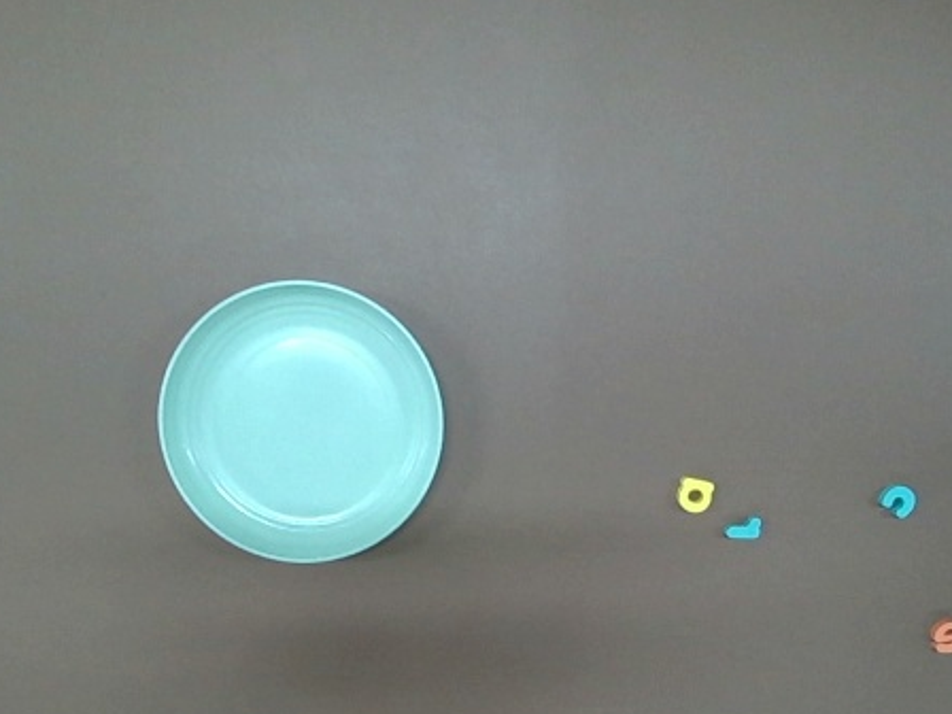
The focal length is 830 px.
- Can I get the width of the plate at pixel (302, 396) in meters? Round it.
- ~0.20 metres
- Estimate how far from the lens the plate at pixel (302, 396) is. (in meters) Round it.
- ~0.59 metres
